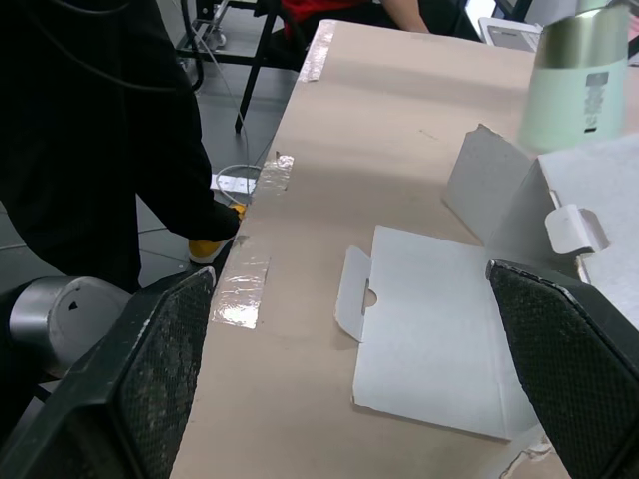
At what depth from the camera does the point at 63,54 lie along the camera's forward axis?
45.7 centimetres

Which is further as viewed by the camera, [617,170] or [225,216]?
[225,216]

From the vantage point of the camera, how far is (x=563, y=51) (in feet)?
0.999

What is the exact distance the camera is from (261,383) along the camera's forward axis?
0.685 ft

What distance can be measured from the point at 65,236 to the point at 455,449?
655 millimetres

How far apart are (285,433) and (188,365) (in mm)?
132

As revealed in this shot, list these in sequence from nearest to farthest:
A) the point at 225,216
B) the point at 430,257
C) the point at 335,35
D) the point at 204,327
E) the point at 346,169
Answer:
1. the point at 204,327
2. the point at 430,257
3. the point at 346,169
4. the point at 335,35
5. the point at 225,216

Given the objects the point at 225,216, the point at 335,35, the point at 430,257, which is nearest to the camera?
the point at 430,257

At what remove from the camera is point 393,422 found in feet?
0.658

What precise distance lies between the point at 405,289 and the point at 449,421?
0.086 meters

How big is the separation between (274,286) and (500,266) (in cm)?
17.5

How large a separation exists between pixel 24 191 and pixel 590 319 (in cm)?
68.9

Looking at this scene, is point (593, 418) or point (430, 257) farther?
point (430, 257)

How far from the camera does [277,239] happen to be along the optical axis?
28.2 cm

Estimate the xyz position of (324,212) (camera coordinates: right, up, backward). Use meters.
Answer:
(0.003, 0.023, -0.308)

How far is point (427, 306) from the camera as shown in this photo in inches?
9.95

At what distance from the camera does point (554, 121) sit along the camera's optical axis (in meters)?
0.321

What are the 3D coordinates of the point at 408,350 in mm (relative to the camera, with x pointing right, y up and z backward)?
(51, -64, -229)

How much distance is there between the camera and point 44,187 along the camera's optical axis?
0.557 meters

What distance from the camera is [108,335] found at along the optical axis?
0.065 metres

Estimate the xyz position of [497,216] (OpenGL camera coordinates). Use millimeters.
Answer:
(128, 19, -282)

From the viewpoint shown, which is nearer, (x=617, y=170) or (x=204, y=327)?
(x=204, y=327)

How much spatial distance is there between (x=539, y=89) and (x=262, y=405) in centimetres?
32.6
